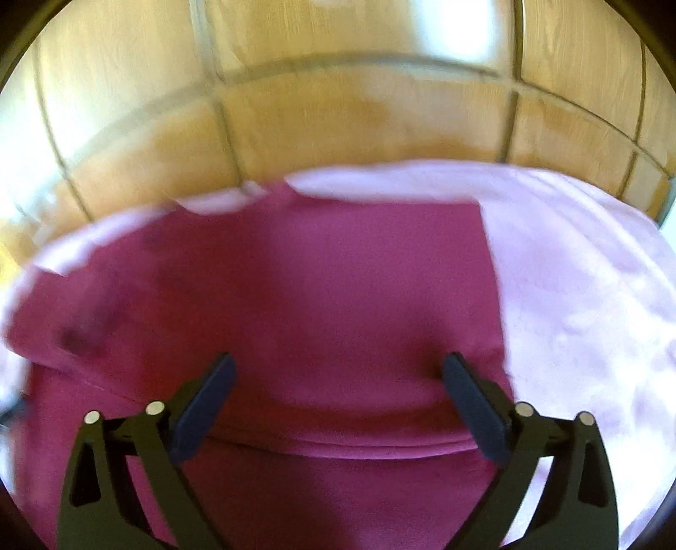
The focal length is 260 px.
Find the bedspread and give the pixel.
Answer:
[582, 296]

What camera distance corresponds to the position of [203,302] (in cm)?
15.2

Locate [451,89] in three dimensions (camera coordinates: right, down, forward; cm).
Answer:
(15.2, -26.1, 24.5)

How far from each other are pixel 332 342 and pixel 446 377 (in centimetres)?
5.8

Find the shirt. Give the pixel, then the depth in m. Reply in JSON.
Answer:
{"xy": [295, 296], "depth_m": 0.146}

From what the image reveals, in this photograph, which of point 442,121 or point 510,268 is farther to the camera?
point 442,121

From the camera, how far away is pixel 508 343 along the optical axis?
143 mm

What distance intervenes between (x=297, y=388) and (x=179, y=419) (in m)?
0.060

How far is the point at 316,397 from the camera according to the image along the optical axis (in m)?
0.111

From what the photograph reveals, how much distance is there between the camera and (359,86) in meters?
0.259

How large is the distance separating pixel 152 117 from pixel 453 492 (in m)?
0.532

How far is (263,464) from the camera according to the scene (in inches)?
3.66

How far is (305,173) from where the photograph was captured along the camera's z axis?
13.30 inches

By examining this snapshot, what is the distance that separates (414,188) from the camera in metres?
0.264

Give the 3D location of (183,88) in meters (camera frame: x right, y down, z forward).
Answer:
(-0.224, -0.290, 0.245)

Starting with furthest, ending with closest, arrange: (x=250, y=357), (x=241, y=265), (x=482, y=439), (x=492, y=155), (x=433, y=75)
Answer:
(x=492, y=155), (x=433, y=75), (x=241, y=265), (x=250, y=357), (x=482, y=439)

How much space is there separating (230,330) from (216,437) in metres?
0.060

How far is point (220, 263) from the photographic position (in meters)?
0.170

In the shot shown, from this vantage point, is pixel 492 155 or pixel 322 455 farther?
pixel 492 155
